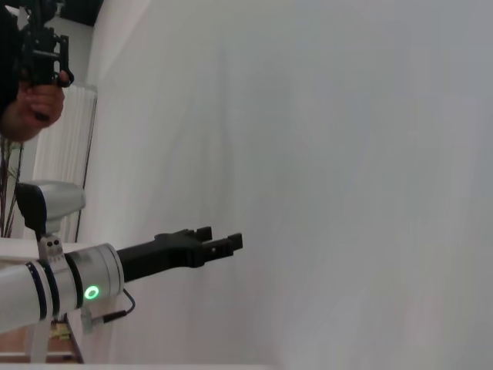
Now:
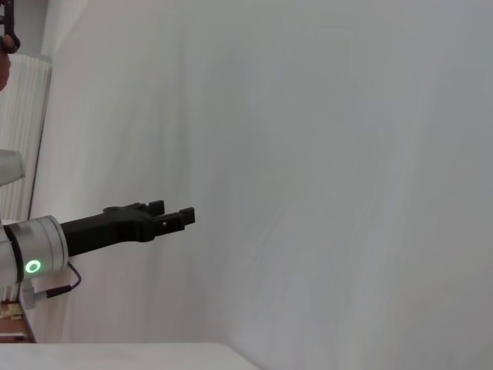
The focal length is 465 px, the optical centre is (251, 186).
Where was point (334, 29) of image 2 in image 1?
[379, 53]
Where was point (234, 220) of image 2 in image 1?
[281, 243]
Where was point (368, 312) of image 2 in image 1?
[425, 338]
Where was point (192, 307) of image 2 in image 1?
[241, 330]
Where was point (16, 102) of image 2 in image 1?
[64, 129]
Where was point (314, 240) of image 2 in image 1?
[365, 263]
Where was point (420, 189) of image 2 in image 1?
[477, 211]
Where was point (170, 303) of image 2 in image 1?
[218, 326]
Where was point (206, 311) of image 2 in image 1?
[254, 334]
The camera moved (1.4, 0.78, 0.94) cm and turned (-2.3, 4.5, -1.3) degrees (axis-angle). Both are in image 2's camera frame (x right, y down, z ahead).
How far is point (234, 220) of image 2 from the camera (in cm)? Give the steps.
Match in image 1: (281, 243)
Lens distortion: small
Corrected for the turn = (281, 243) rotated by (2.3, -4.5, 1.3) degrees = (243, 224)
Disparity in x = 243 − 234 = 9 px, too small to triangulate
Depth by eye ≈ 73.8 cm
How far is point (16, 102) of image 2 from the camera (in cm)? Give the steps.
Match in image 1: (64, 129)
Lens distortion: small
Corrected for the turn = (64, 129) rotated by (2.3, -4.5, 1.3) degrees = (20, 103)
Disparity in x = 20 − 16 = 4 px, too small to triangulate
Depth by eye ≈ 299.8 cm
